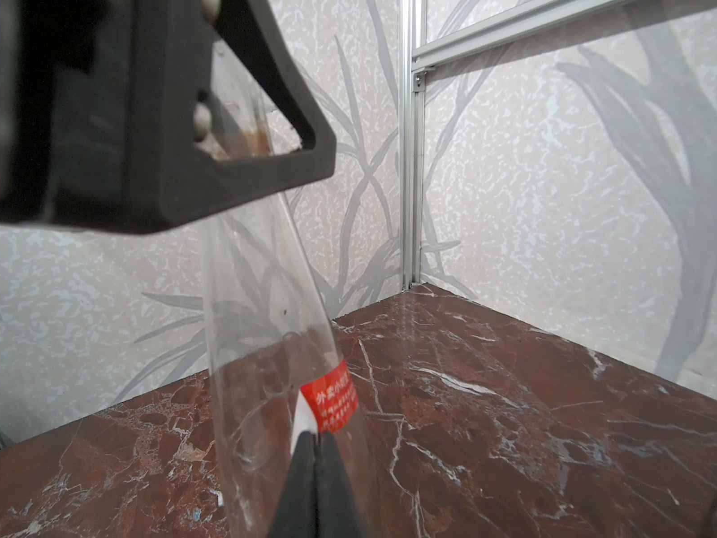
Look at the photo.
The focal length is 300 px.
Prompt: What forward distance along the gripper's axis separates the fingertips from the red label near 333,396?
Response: About 0.3 inches, forward only.

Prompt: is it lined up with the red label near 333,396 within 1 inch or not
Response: yes

